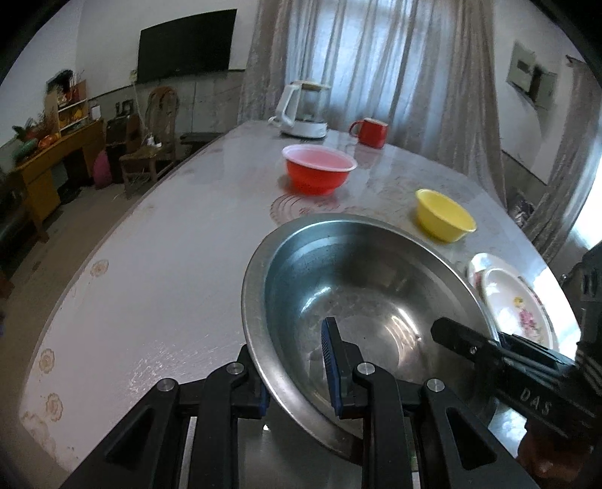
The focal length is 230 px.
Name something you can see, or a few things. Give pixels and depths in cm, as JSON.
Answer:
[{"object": "tabletop", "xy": [151, 282], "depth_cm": 18.1}]

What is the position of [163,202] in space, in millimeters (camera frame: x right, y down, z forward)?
(-187, -83, 271)

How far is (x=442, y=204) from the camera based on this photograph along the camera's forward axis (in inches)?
13.56

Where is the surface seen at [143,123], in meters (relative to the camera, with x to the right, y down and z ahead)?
(-1.482, -1.331, 1.519)

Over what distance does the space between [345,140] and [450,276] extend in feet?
2.07

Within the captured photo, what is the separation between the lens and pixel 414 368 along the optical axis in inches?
5.62

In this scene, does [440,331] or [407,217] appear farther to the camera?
[407,217]

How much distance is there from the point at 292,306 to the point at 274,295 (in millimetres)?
22

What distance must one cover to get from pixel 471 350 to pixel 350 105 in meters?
1.84

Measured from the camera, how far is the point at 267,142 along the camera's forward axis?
50.5 cm

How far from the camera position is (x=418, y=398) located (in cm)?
6.2

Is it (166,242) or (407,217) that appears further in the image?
(407,217)

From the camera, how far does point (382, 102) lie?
137.7 centimetres

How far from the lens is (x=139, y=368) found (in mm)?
126

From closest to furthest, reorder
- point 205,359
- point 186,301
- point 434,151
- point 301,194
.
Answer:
1. point 205,359
2. point 186,301
3. point 301,194
4. point 434,151

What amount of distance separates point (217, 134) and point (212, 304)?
76.08 inches

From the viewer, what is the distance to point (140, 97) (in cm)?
135.5

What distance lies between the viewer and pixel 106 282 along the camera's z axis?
0.17 meters
